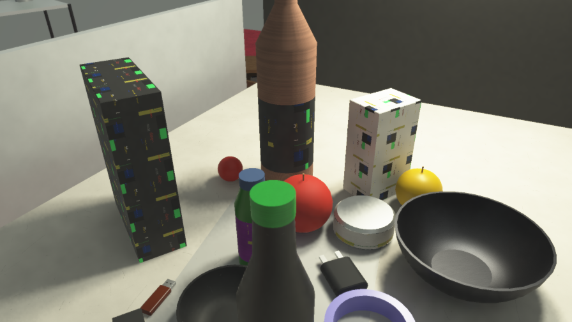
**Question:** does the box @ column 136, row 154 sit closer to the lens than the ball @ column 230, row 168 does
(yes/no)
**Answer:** yes

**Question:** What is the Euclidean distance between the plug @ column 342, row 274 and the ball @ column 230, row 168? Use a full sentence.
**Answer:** The distance of the plug @ column 342, row 274 from the ball @ column 230, row 168 is about 0.272 metres.

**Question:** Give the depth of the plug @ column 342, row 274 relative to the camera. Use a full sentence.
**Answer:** Along the camera's viewing axis, the plug @ column 342, row 274 is 0.494 metres out.

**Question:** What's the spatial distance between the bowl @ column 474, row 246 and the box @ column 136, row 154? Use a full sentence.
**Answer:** A string stretched from the bowl @ column 474, row 246 to the box @ column 136, row 154 would measure 0.444 metres.

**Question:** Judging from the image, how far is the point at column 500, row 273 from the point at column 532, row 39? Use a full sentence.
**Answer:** The distance from the point at column 500, row 273 to the point at column 532, row 39 is 0.556 metres.

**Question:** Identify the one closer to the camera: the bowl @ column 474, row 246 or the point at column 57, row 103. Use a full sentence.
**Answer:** Depth-wise, of the bowl @ column 474, row 246 and the point at column 57, row 103, the nearer is the bowl @ column 474, row 246.

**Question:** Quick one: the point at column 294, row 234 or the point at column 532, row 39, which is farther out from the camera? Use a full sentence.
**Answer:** Depth comparison of the point at column 532, row 39 and the point at column 294, row 234: the farther is the point at column 532, row 39.

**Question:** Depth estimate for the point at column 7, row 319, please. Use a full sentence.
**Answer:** The range from the camera to the point at column 7, row 319 is 0.463 metres.

